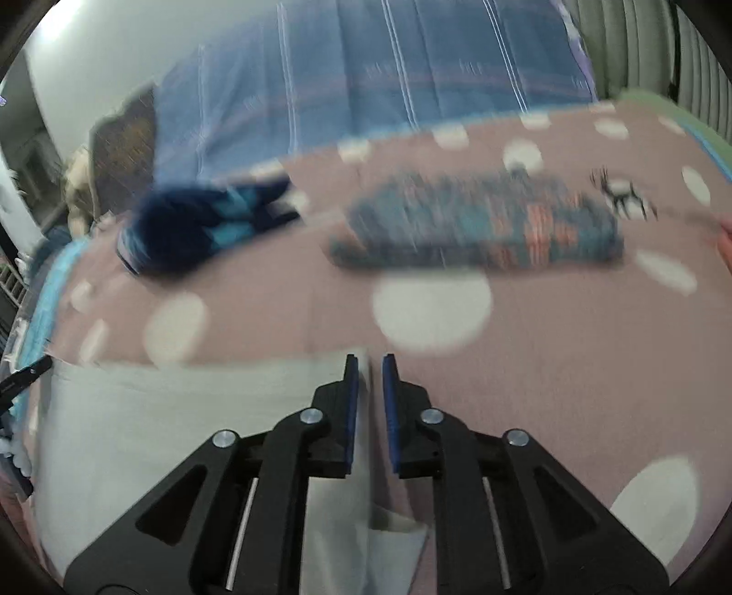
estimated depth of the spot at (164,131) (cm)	66.3
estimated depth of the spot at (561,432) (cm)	8.9
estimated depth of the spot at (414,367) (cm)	13.1
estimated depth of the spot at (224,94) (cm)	61.1
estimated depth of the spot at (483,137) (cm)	44.1
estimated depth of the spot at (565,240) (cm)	14.3
